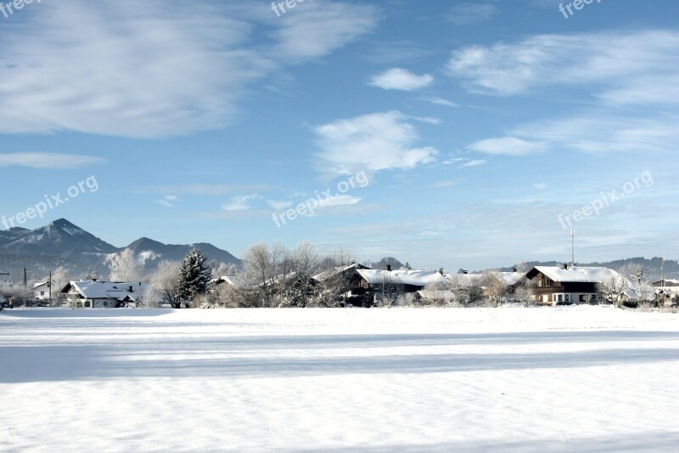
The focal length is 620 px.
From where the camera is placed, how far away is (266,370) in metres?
13.9

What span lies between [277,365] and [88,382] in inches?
173

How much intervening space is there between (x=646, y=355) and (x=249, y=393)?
1186 centimetres

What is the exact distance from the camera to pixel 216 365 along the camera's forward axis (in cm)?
1473

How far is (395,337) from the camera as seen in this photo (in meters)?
24.5

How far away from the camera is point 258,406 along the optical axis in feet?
31.7

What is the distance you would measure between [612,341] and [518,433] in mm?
16329

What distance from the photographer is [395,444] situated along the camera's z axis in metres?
7.34

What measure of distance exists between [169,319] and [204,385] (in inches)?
1560

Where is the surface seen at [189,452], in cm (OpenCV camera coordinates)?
(-168, 253, 696)

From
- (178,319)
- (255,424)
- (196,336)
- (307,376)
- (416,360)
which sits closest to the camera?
(255,424)

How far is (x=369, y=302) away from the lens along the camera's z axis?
74.8 m

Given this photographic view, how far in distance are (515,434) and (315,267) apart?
69.9 m

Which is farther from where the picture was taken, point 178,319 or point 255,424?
point 178,319

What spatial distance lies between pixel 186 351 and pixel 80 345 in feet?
16.1

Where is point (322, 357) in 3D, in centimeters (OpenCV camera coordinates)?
(-47, 356, 1692)

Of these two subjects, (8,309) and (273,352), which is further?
(8,309)

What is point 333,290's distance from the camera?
70375mm

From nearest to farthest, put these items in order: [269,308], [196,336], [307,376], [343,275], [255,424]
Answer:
[255,424]
[307,376]
[196,336]
[269,308]
[343,275]

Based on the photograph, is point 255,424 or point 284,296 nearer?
point 255,424

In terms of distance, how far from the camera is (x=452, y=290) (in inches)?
2985

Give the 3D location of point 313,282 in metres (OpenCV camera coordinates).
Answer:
(-3.07, 6.63, 73.62)

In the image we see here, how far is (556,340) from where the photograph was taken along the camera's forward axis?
23.0 meters
